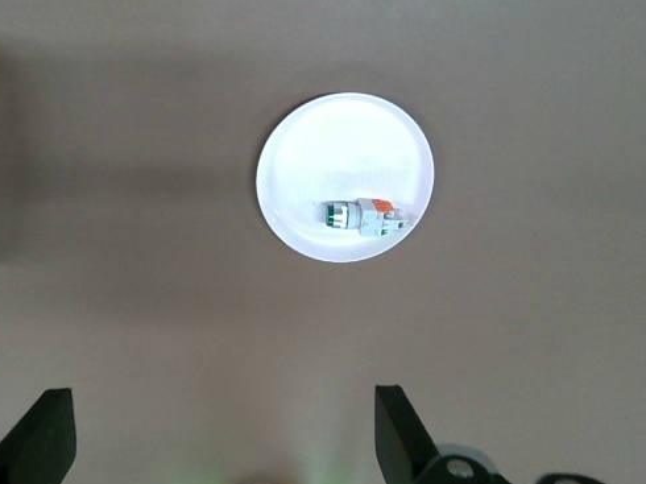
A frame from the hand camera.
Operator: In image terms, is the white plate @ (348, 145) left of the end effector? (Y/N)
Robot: N.
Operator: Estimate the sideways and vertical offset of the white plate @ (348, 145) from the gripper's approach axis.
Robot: 10.9cm right / 8.4cm up.
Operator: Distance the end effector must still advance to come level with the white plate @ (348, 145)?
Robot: About 38.2cm.
